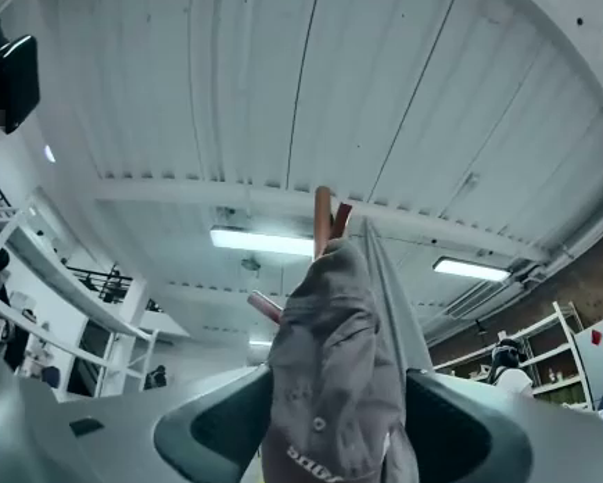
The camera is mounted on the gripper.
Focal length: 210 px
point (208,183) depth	6.0 feet
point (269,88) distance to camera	4.2 feet
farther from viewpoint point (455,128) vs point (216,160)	Point (216,160)
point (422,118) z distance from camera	4.2 feet
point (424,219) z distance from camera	6.2 feet
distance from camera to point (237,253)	8.5 feet
